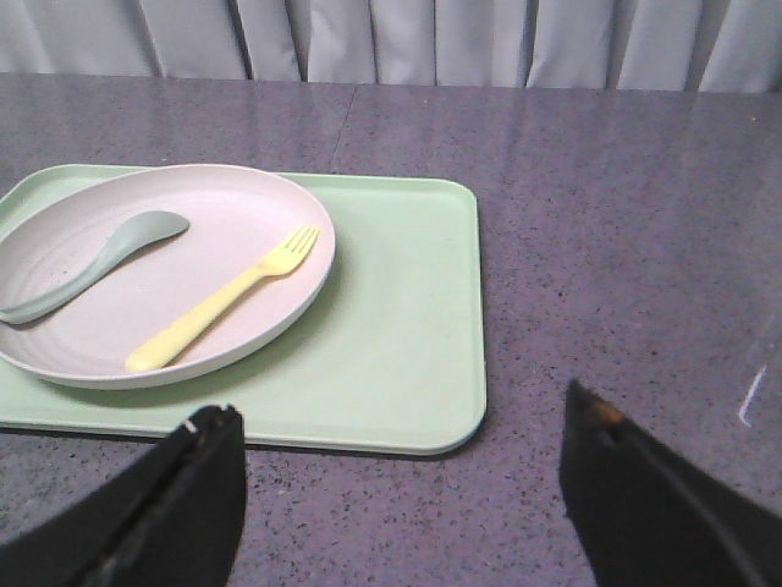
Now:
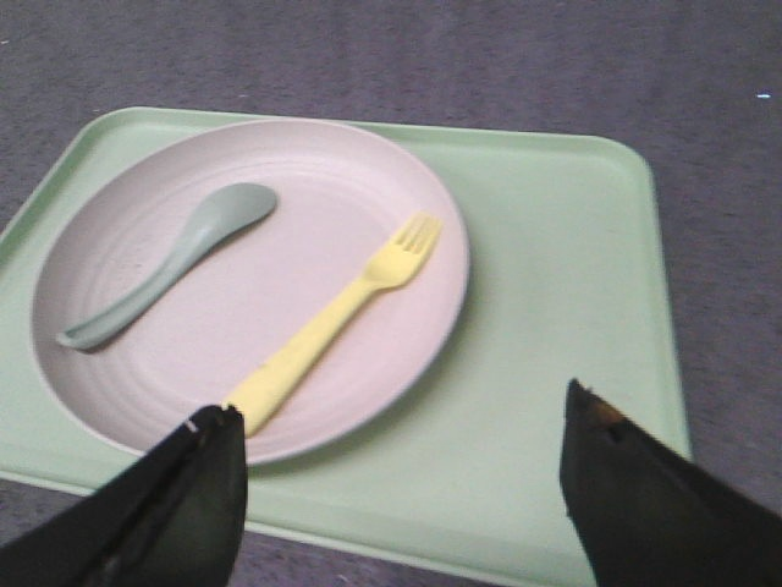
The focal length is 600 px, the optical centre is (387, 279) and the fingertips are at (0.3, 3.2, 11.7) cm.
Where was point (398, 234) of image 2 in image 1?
[286, 241]
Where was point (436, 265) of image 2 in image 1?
[313, 258]
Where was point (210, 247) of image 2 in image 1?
[129, 255]
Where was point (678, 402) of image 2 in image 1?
[483, 339]
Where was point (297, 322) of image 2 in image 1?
[199, 302]
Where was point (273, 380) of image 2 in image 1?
[174, 337]
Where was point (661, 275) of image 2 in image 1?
[480, 265]
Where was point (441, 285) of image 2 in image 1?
[315, 269]
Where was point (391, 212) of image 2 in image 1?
[281, 228]
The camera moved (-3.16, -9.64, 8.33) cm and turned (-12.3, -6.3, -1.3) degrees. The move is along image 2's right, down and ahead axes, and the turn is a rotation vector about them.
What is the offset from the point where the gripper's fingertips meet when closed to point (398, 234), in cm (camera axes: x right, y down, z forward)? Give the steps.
Same point in image 1: (286, 241)
Lens distortion: small
With the camera's turn undone = (286, 241) rotated by (12.3, 6.3, 1.3) degrees = (353, 107)
Disparity in y = 107 - 234 = -127 px
Pixels from centre = 107 - 279 = -172 px
Depth = (focal length * move down - pixels from centre * move ahead) / disparity = (600 * (-9.64) - (-172) * 8.33) / (-127) = (-5784 - (-1432.76)) / (-127) = -4351.24 / (-127) = 34.3 cm
Right of the camera = (x - centre x) * depth / focal length = (398 - 387) * 34.3 / 600 = 0.6 cm
Down from the camera = (y - centre y) * depth / focal length = (234 - 279) * 34.3 / 600 = -2.6 cm
Offset = (right, down, depth) - fingertips = (0.6, -2.6, 34.3) - (0.3, 3.2, 11.7) = (0.3, -5.8, 22.6) cm
Between the fingers? no
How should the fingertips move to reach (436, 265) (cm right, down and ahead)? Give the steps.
Same point in image 1: (313, 258)
Lens distortion: small
With the camera's turn undone = (313, 258) rotated by (12.3, 6.3, 1.3) degrees = (380, 126)
Disparity in y = 126 - 265 = -139 px
Pixels from centre = 126 - 279 = -153 px
Depth = (focal length * move down - pixels from centre * move ahead) / disparity = (600 * (-9.64) - (-153) * 8.33) / (-139) = (-5784 - (-1274.49)) / (-139) = -4509.51 / (-139) = 32.4 cm
Right of the camera = (x - centre x) * depth / focal length = (436 - 387) * 32.4 / 600 = 2.6 cm
Down from the camera = (y - centre y) * depth / focal length = (265 - 279) * 32.4 / 600 = -0.8 cm
Offset = (right, down, depth) - fingertips = (2.6, -0.8, 32.4) - (0.3, 3.2, 11.7) = (2.3, -4.0, 20.7) cm
Between the fingers? no
